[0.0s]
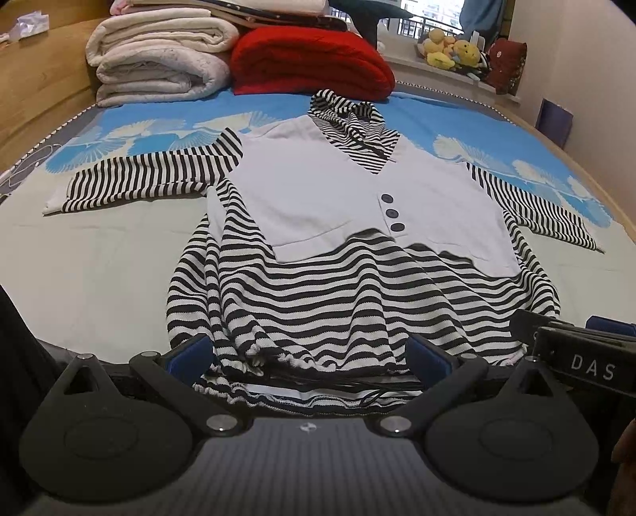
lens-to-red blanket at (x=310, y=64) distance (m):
0.824
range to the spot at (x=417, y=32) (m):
1.691
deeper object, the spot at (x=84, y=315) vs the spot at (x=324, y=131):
spot at (x=324, y=131)
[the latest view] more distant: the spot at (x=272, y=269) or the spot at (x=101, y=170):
spot at (x=101, y=170)
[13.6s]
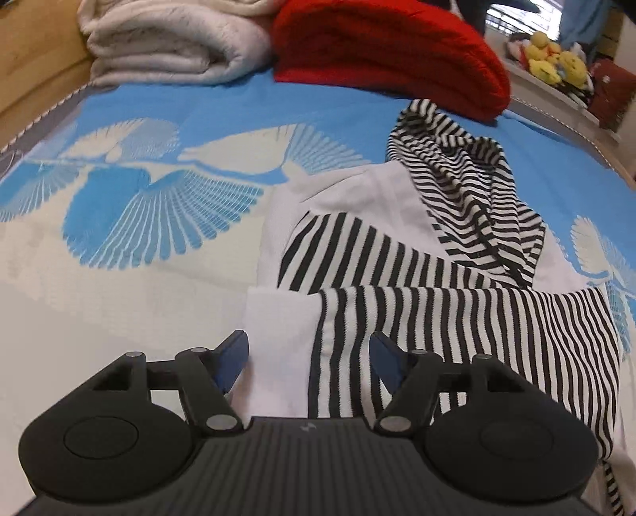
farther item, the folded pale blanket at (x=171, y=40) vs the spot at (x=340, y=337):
folded pale blanket at (x=171, y=40)
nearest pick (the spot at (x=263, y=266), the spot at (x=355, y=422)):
spot at (x=355, y=422)
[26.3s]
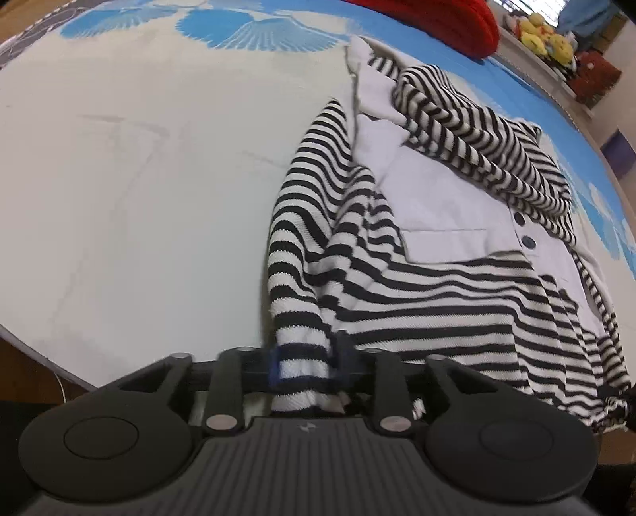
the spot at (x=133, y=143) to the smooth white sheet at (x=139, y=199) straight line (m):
0.065
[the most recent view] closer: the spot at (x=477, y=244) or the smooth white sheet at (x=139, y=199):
smooth white sheet at (x=139, y=199)
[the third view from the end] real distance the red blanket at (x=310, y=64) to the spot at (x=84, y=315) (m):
0.957
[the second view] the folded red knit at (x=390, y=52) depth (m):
0.492
